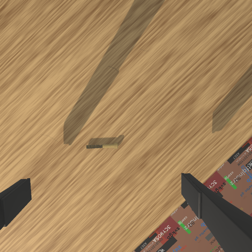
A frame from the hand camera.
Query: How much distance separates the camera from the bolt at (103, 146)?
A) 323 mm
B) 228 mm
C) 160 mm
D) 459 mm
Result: C) 160 mm
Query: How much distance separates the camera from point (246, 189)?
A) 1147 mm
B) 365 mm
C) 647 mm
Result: A) 1147 mm
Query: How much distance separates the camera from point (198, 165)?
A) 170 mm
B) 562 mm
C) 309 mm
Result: A) 170 mm
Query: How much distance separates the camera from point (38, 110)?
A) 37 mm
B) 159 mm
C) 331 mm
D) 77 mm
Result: B) 159 mm
